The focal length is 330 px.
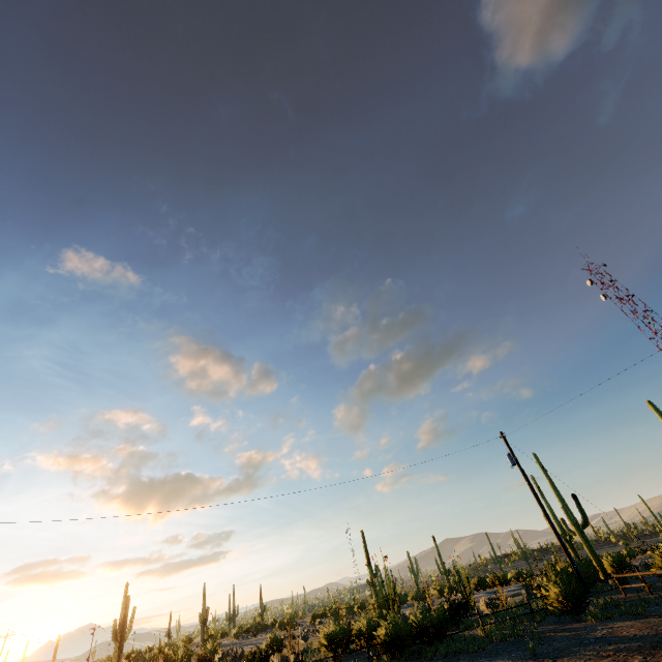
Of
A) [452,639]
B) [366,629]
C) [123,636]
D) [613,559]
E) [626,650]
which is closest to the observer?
[626,650]

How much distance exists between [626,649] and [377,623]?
1397 cm

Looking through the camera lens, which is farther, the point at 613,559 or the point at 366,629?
the point at 613,559

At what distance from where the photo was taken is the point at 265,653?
20953 mm

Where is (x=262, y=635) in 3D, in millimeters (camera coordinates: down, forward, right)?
(52314, 56844, -11813)

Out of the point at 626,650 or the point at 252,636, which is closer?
the point at 626,650

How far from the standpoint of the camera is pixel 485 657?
36.7 ft

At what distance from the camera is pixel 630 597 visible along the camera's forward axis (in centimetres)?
1623

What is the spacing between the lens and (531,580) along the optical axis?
2562 centimetres

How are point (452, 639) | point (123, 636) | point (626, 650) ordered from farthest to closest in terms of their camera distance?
point (123, 636), point (452, 639), point (626, 650)

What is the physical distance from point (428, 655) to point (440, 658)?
1.51ft

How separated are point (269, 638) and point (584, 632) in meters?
22.4

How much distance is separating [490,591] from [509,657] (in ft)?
127

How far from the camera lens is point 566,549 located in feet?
57.7

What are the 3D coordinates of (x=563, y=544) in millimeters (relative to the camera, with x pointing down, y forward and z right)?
(11444, 17734, 12442)

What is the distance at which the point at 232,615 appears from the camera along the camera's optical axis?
77.4 metres

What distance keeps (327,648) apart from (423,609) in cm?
617

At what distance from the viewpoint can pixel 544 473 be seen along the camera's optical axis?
27406 mm

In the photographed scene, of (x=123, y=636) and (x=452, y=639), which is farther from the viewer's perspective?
(x=123, y=636)

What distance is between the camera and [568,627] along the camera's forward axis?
12930 millimetres

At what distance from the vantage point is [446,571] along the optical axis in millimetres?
59281

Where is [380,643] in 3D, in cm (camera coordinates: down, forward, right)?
(1304, 1380, 205)

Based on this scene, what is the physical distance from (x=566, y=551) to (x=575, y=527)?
9845 mm
